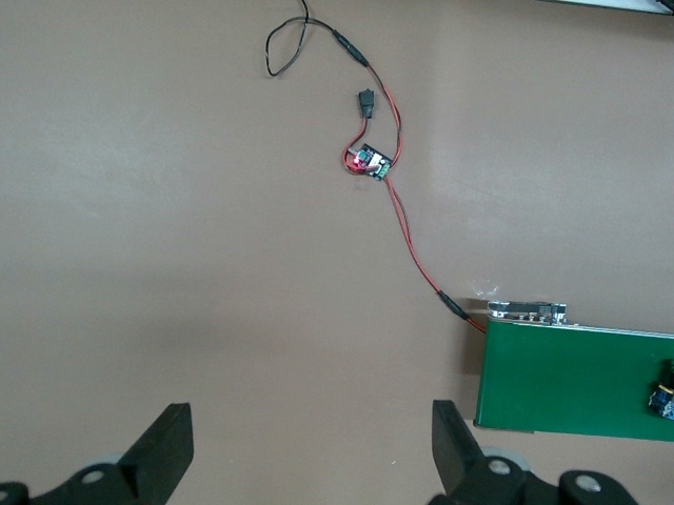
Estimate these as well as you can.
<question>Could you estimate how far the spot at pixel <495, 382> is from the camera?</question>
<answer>22.0 in</answer>
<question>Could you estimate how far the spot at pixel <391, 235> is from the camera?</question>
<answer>23.8 in</answer>
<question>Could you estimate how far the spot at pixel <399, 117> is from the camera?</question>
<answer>23.2 in</answer>
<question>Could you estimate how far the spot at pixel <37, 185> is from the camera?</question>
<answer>23.1 in</answer>
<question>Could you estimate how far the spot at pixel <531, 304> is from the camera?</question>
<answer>22.9 in</answer>
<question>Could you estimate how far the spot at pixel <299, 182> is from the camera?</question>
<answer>23.4 in</answer>
